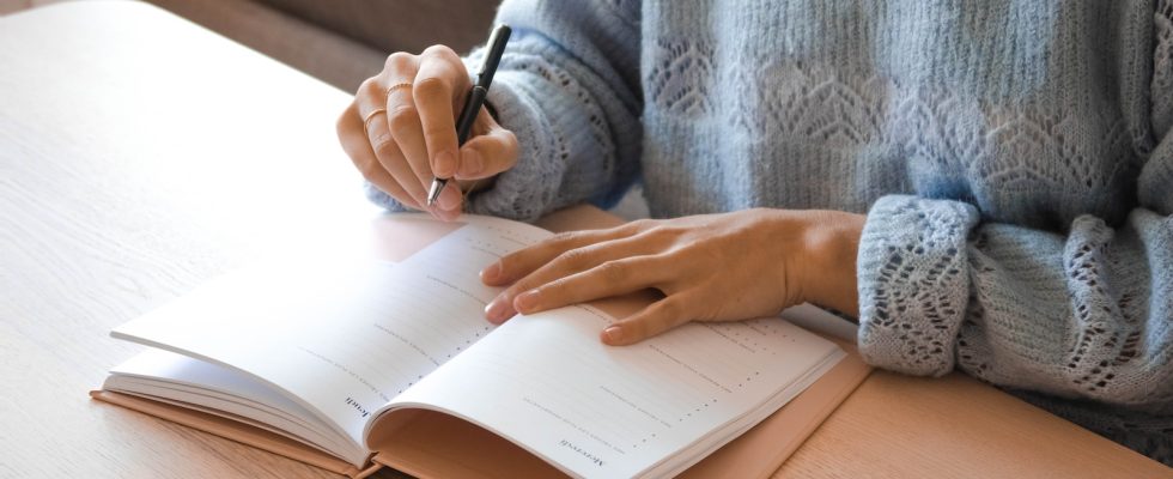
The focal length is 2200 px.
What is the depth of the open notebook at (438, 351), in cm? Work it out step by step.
Endpoints: (111, 331), (837, 366)
Actual size: about 32.0 cm
Size in the image = sqrt((837 - 111)^2 + (366 - 331)^2) = 727 px
Depth = focal length * actual size / size in the image = 2200 * 32.0 / 727 = 96.8 cm
